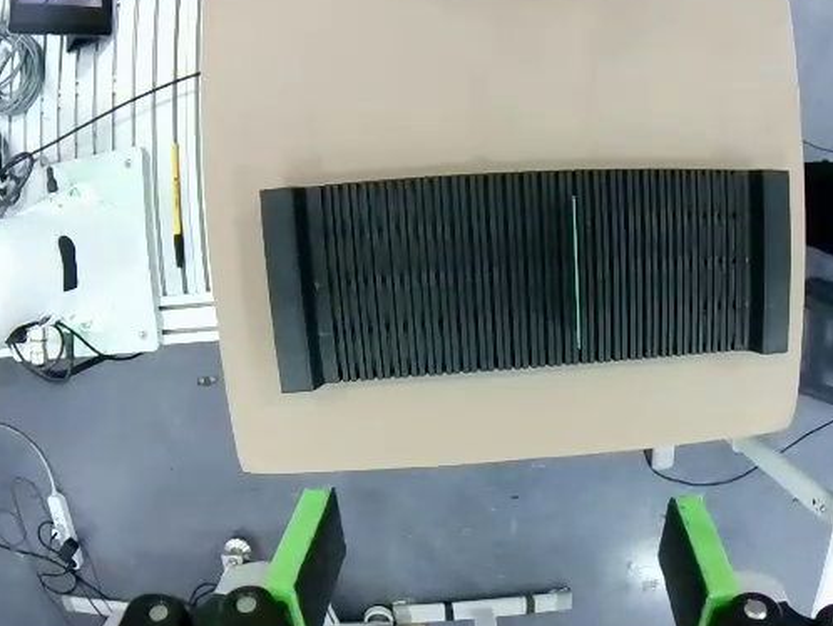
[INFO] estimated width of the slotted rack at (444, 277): 0.178 metres
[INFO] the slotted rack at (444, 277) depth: 0.530 metres
